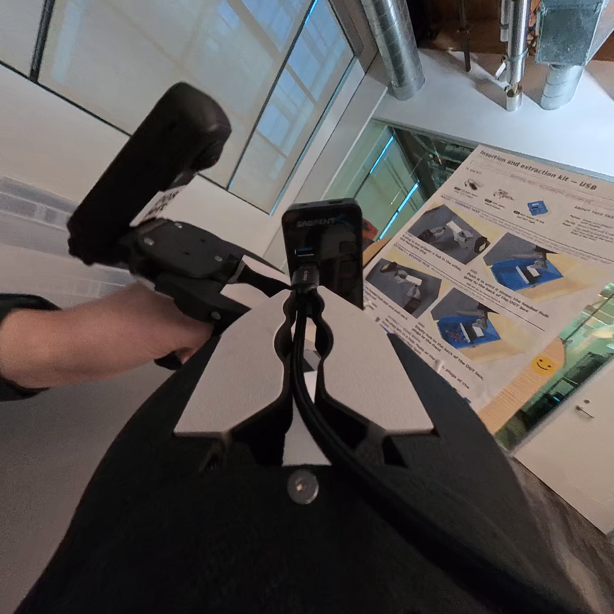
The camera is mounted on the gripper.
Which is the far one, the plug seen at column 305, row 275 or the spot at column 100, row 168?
Of the pair the plug seen at column 305, row 275 and the spot at column 100, row 168, the one farther out is the spot at column 100, row 168.

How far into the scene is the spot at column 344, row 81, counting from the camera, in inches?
The spot at column 344, row 81 appears at a camera distance of 118.1 in.

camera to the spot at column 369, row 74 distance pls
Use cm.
Relative to the camera, the spot at column 369, row 74 sits at a depth of 306.9 cm.

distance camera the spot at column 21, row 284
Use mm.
The estimated depth of the spot at column 21, row 284 from the camera is 301 mm.

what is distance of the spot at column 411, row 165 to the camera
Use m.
The camera sees the spot at column 411, row 165 at a depth of 4.731 m.

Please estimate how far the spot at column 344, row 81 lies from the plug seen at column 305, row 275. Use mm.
The distance of the spot at column 344, row 81 from the plug seen at column 305, row 275 is about 3890 mm.

